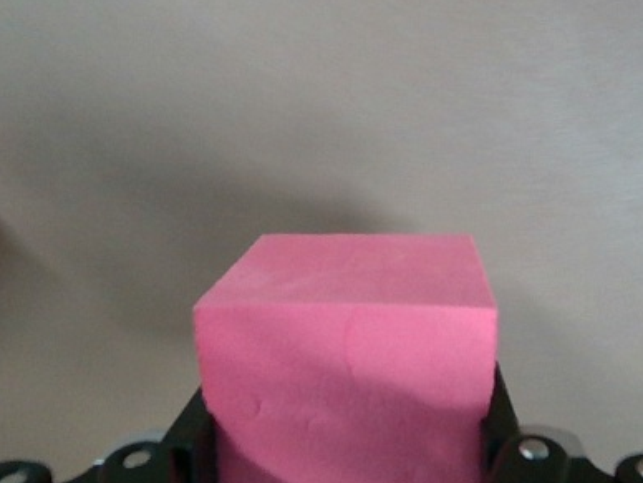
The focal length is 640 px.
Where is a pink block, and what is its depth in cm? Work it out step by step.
Location: (348, 347)
Edge pixels: (204, 391), (491, 391)
Size in pixels = 491 - 204 = 287 px
Physical size ≈ 5.6 cm
Depth = focal length * physical size / size in pixels = 640 * 5.6 / 287 = 12.5 cm
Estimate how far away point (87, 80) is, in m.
0.239
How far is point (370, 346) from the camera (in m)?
0.122
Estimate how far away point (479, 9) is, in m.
0.237
